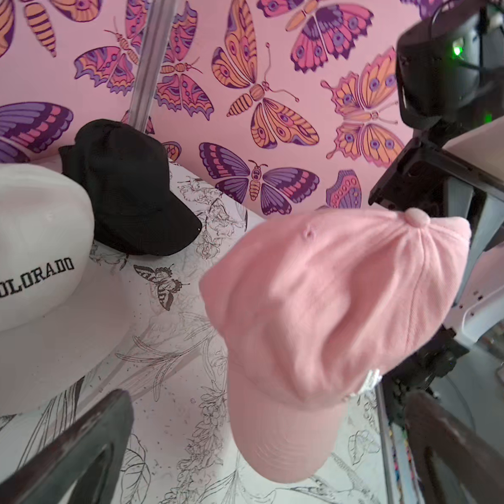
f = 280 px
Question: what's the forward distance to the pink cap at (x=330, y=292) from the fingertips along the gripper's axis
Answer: Approximately 7.1 cm.

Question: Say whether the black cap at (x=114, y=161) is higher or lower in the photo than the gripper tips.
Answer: Higher.

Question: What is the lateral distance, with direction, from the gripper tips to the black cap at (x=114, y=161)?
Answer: Left by 21.9 cm.

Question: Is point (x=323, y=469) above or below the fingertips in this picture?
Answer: Below.

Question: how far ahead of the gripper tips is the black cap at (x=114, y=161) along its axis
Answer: Approximately 34.4 cm.

